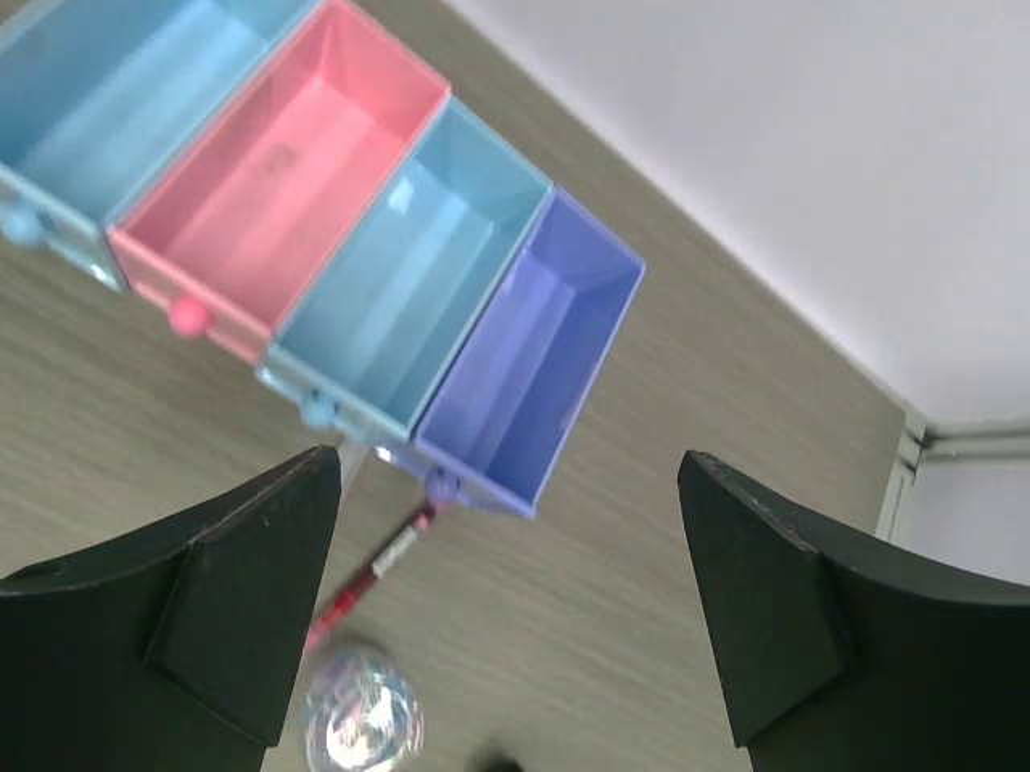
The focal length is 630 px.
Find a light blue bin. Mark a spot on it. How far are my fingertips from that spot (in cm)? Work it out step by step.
Where the fingertips would meet: pixel (505, 461), depth ≈ 14.9 cm
Light blue bin: pixel (362, 354), depth ≈ 36.2 cm
Forward = object depth - fingertip depth = 36.2 - 14.9 = 21.3 cm
Right of the fingertips ≈ -8.6 cm
Down from the fingertips ≈ -3.6 cm
Total distance = √(forward² + right² + down²) = √(21.3² + (-8.6)² + (-3.6)²) = 23.3 cm
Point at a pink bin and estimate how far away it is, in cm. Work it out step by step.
Position in the image: (227, 242)
Edge pixels: (169, 314), (396, 41)
Size in the image = √((396 - 169)² + (314 - 41)²) = 355 px
Actual size ≈ 17.7 cm
Depth = focal length · actual size / size in the image = 630 · 17.7 / 355 = 31.4 cm
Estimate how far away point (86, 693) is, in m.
0.065
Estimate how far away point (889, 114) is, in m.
0.366
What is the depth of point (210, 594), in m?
0.088
